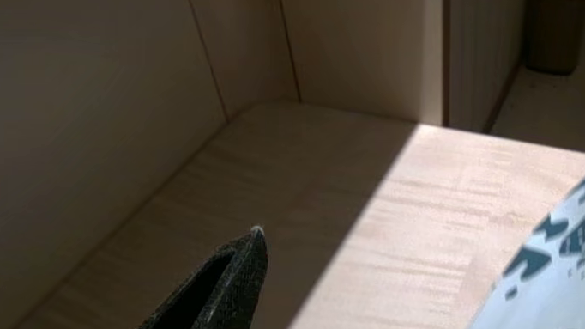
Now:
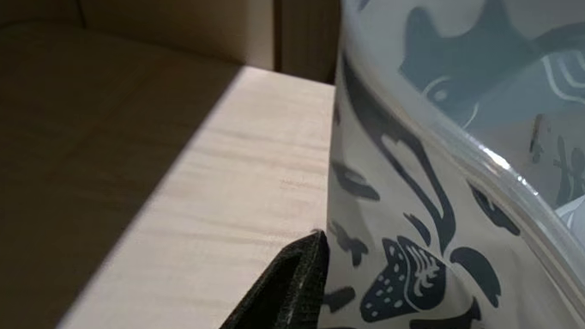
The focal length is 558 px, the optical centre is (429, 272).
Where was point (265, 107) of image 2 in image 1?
[435, 159]
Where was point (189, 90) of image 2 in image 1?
[376, 147]
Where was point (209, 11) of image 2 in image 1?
[392, 82]
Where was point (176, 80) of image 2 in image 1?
[366, 139]
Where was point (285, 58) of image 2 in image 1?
[451, 114]
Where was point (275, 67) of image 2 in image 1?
[443, 123]
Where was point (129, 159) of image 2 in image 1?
[331, 206]
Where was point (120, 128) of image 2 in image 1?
[325, 181]
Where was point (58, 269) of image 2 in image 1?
[284, 291]
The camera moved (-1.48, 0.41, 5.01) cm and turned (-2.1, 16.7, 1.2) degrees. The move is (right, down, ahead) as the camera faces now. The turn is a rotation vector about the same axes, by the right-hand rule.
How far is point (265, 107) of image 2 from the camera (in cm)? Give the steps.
Same point in image 1: (435, 159)
Lens distortion: small
With the camera's turn undone = (435, 159) rotated by (2.1, -16.7, -1.2) degrees = (265, 134)
Shift in y = 134 - 107 = 27 px
Pixels from centre = 134 - 272 = -138 px
Depth = (focal length · move down - pixels from centre · move ahead) / shift = (558 · 0.41 - (-138) · 5.01) / 27 = (228.78 - (-691.38)) / 27 = 920.16 / 27 = 34.1 cm
